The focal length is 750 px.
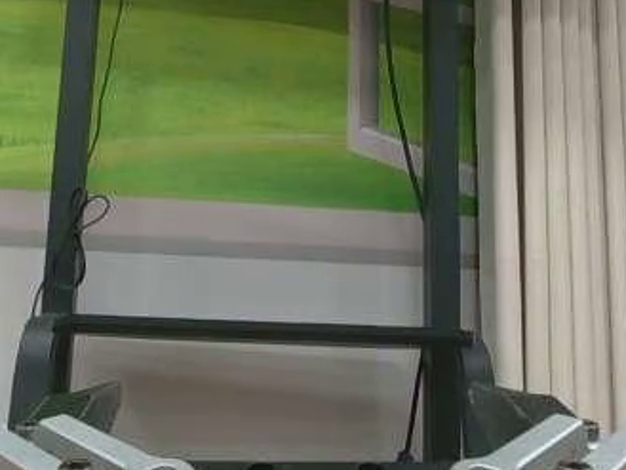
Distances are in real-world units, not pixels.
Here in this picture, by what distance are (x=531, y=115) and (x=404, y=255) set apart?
0.283 m

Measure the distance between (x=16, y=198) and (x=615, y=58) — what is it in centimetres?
91.5

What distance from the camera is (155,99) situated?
3.713ft

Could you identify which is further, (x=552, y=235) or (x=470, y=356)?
(x=552, y=235)

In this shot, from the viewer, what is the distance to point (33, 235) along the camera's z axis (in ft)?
3.503

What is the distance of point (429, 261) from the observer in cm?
104.8

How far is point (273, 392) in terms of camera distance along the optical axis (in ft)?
3.649

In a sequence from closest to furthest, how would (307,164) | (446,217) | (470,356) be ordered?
(470,356) → (446,217) → (307,164)

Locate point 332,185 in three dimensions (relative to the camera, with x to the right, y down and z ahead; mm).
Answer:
(28, -77, 1173)

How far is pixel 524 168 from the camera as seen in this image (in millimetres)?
1087

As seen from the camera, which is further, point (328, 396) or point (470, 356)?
point (328, 396)

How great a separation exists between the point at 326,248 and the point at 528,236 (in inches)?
11.63

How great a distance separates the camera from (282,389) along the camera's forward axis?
1116 millimetres

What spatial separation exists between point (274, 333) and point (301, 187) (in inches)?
15.18

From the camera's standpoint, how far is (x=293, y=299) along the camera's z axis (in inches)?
44.77

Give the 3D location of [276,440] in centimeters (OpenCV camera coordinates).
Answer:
(-5.5, 30.4, 110.5)

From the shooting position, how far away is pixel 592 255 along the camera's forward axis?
108.6cm

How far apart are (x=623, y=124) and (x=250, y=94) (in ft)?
1.833

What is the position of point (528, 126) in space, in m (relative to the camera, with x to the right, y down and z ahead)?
(0.308, -0.156, 1.093)

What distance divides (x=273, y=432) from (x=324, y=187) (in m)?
0.381

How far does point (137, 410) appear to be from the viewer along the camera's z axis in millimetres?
1067

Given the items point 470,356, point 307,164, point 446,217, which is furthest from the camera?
point 307,164

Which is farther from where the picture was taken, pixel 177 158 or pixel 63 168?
pixel 177 158
